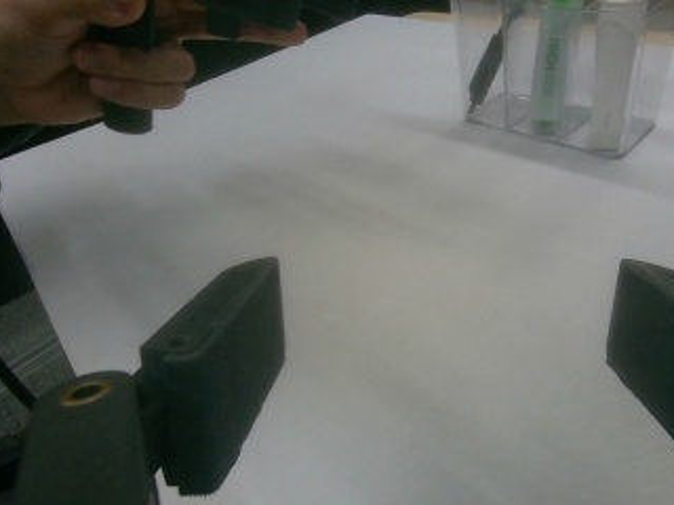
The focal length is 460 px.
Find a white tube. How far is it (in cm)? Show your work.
Location: (609, 93)
Endpoints: (596, 72), (633, 76)
Apparent size = sqrt((633 - 596)^2 + (76 - 72)^2) = 37 px
Actual size ≈ 2.0 cm
Distance from the camera = focal length * actual size / apparent size = 460 * 2.0 / 37 = 24.9 cm
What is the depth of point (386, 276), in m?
0.240
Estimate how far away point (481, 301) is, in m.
0.218
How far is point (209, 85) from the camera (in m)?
0.522
